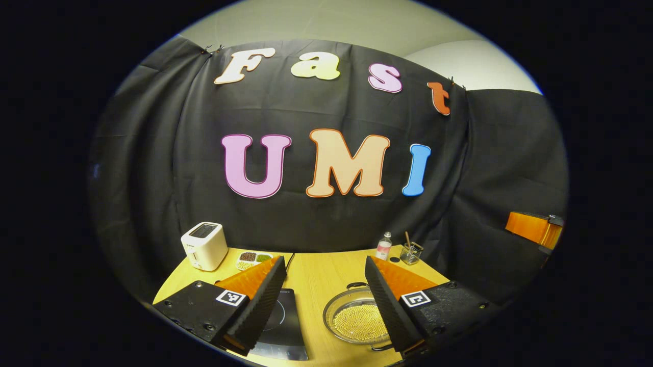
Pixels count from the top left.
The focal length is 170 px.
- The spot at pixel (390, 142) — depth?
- 25.5 in
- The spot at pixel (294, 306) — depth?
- 13.4 in
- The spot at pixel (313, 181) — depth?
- 24.8 in
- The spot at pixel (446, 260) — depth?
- 27.5 in
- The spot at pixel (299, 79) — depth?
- 21.7 in
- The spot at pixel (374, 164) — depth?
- 25.6 in
